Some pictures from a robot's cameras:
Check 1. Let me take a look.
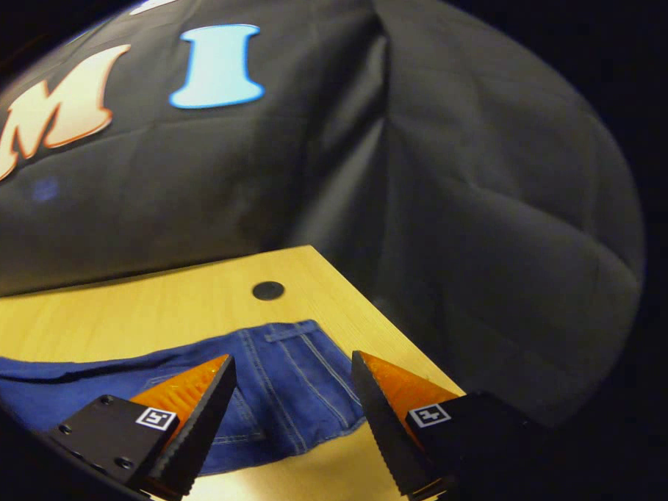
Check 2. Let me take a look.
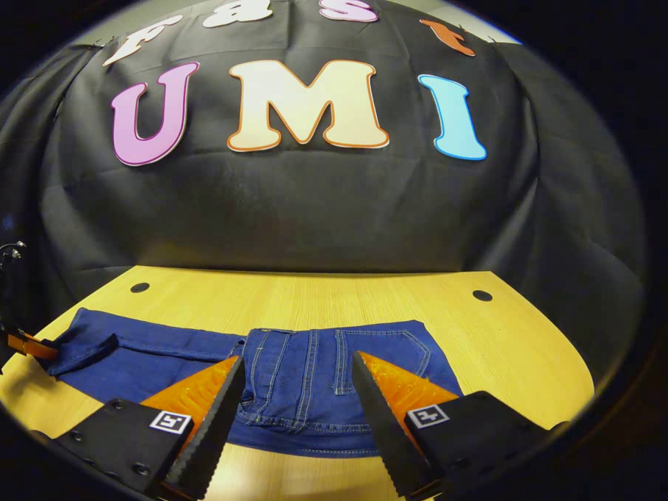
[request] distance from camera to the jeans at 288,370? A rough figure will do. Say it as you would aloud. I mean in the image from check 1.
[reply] nine inches
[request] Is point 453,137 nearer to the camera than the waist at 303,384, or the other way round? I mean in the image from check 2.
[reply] the waist at 303,384
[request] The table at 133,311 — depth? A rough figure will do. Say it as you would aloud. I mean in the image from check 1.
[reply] twelve inches
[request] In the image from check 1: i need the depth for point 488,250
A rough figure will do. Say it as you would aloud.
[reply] twenty inches
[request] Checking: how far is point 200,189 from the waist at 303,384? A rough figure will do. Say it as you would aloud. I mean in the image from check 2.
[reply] twenty inches
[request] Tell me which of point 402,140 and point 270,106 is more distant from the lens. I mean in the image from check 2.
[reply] point 402,140
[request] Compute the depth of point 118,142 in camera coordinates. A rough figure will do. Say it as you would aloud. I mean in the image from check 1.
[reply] nine inches
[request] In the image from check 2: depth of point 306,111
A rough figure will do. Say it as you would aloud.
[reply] seventeen inches
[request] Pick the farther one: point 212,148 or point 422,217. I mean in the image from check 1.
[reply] point 422,217
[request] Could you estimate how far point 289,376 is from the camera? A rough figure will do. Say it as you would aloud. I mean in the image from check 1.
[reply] nine inches
